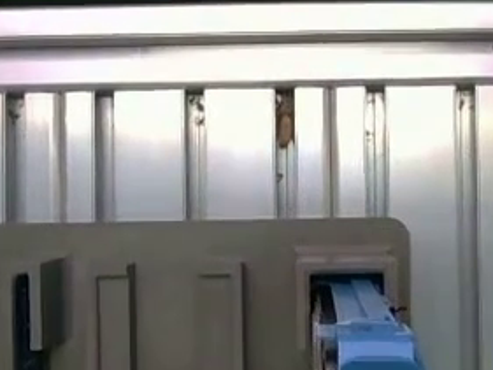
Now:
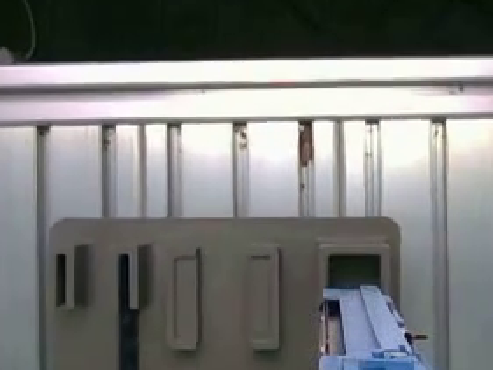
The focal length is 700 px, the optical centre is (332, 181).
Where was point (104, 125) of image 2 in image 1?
[9, 94]
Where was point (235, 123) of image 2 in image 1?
[189, 91]
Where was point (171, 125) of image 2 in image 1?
[100, 93]
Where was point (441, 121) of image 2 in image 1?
[468, 88]
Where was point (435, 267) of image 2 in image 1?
[462, 288]
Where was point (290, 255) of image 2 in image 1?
[258, 273]
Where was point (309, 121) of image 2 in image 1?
[290, 88]
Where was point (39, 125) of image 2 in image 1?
out of view
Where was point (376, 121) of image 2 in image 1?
[380, 88]
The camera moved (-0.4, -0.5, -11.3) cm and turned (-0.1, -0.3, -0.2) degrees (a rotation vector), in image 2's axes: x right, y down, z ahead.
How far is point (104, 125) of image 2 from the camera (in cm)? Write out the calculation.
Match in image 1: (9, 94)
Lens distortion: small
With the camera's turn undone = (9, 94) rotated by (0.1, 0.3, 0.2) degrees = (14, 92)
Shift in x = 14 - 104 = -90 px
Pixels from centre = 14 - 332 = -318 px
Depth = (focal length × move right - pixels from centre × move ahead) / shift = (700 × (-0.4) - (-318) × (-11.3)) / (-90) = (-280 - 3593.4) / (-90) = -3873.4 / (-90) = 43.0 cm
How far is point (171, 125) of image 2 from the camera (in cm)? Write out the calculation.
Match in image 1: (100, 93)
Lens distortion: small
With the camera's turn undone = (100, 93) rotated by (0.1, 0.3, 0.2) degrees = (104, 91)
Shift in x = 104 - 171 = -67 px
Pixels from centre = 104 - 332 = -228 px
Depth = (focal length × move right - pixels from centre × move ahead) / shift = (700 × (-0.4) - (-228) × (-11.3)) / (-67) = (-280 - 2576.4) / (-67) = -2856.4 / (-67) = 42.6 cm
